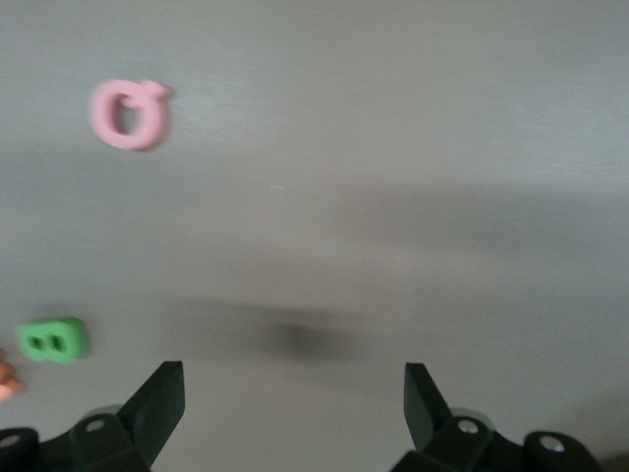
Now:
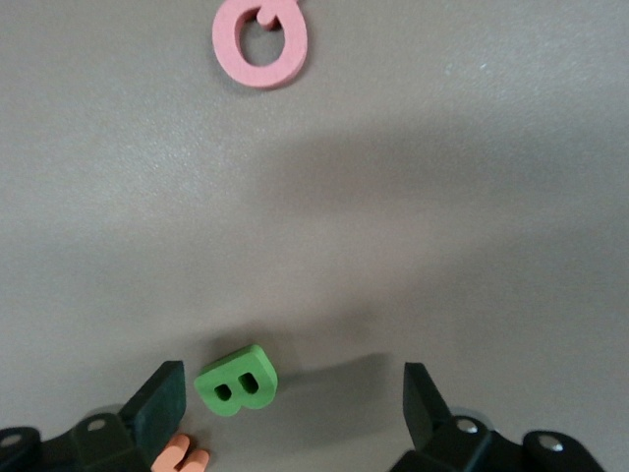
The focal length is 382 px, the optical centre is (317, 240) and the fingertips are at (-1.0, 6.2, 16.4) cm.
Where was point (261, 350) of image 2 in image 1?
[78, 323]
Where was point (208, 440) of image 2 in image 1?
[22, 374]
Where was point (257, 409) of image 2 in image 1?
[63, 363]
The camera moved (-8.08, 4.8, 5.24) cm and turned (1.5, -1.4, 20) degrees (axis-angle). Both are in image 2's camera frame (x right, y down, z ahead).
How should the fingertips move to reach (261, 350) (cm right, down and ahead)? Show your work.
Match in image 1: (78, 323)
Lens distortion: small
With the camera's turn undone = (78, 323) rotated by (-1.5, 1.4, -20) degrees = (133, 407)
Shift in x = 133 - 261 = -128 px
Pixels from centre = 133 - 317 = -184 px
Depth = (focal length · move right - pixels from centre · move ahead) / shift = (382 · (-8.08) - (-184) · 5.24) / (-128) = (-3086.56 - (-964.16)) / (-128) = -2122.4 / (-128) = 16.6 cm
Right of the camera = (x - centre x) · depth / focal length = (261 - 317) · 16.6 / 382 = -2.4 cm
Down from the camera = (y - centre y) · depth / focal length = (350 - 240) · 16.6 / 382 = 4.8 cm
From the fingertips = (right, down, depth) - fingertips = (-2.4, 4.8, 16.6) - (-1.0, 6.2, 16.4) = (-1.4, -1.4, 0.2) cm
Would closing now pinch that exact spot? maybe
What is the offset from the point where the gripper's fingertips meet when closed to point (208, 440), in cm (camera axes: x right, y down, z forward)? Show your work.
Match in image 1: (22, 374)
Lens distortion: small
With the camera's turn undone = (22, 374) rotated by (-1.5, 1.4, -20) degrees = (97, 474)
Shift in x = 97 - 208 = -111 px
Pixels from centre = 97 - 317 = -220 px
Depth = (focal length · move right - pixels from centre · move ahead) / shift = (382 · (-8.08) - (-220) · 5.24) / (-111) = (-3086.56 - (-1152.8)) / (-111) = -1933.76 / (-111) = 17.4 cm
Right of the camera = (x - centre x) · depth / focal length = (208 - 317) · 17.4 / 382 = -5.0 cm
Down from the camera = (y - centre y) · depth / focal length = (440 - 240) · 17.4 / 382 = 9.1 cm
From the fingertips = (right, down, depth) - fingertips = (-5.0, 9.1, 17.4) - (-1.0, 6.2, 16.4) = (-4.0, 2.9, 1.0) cm
Would closing now pinch that exact spot? no
